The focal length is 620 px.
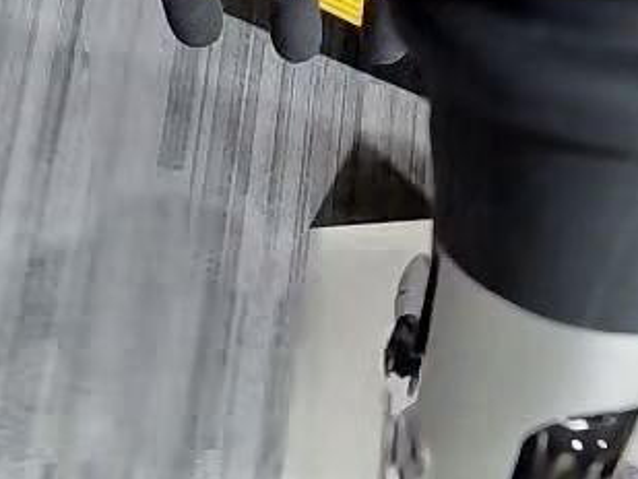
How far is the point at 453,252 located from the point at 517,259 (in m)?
0.012

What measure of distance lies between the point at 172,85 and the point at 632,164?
66.0 cm

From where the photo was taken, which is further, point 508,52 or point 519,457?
point 519,457

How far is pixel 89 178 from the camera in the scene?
2.077ft

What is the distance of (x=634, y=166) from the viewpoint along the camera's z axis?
0.201 feet

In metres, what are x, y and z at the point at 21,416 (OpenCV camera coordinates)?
(-0.269, 0.160, 0.614)

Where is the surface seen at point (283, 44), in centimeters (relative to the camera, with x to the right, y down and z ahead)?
(-1.0, -6.2, 19.6)

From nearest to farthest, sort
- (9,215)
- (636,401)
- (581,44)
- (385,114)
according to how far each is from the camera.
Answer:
(581,44) → (636,401) → (9,215) → (385,114)

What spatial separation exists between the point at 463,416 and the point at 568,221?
0.145 ft

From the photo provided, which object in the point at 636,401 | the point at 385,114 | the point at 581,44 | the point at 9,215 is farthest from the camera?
the point at 385,114

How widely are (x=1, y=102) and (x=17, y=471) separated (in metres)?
0.338

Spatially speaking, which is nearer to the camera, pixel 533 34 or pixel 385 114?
pixel 533 34

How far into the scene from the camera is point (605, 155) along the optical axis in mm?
61

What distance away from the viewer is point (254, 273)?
2.350 ft

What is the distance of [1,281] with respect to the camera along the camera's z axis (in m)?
0.598

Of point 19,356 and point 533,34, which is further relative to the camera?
point 19,356

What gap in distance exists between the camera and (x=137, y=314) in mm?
654

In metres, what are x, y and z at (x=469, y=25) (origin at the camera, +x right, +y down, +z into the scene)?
(0.015, -0.021, 0.060)

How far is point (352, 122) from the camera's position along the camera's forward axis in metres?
0.809

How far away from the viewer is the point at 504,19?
58mm

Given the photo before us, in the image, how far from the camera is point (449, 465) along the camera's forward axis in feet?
0.365

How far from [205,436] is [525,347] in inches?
25.62

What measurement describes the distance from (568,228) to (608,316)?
0.015m
